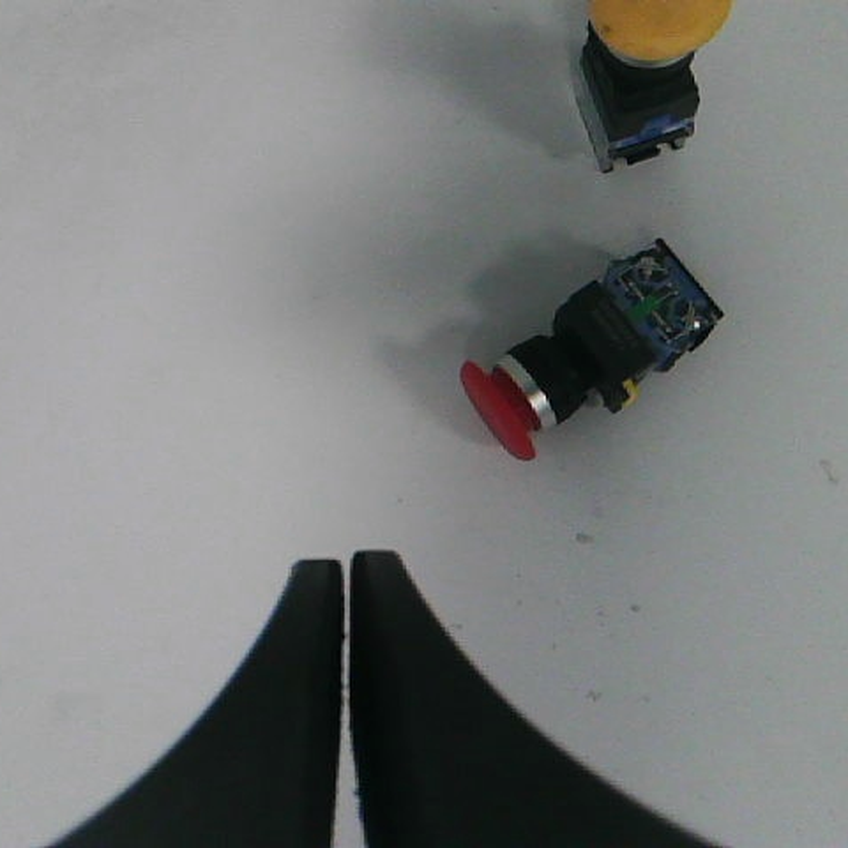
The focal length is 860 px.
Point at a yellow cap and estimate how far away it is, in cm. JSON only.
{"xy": [649, 30], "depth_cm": 24.8}
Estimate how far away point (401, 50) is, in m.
0.345
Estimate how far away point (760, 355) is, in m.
0.299
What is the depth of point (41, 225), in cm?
36.0
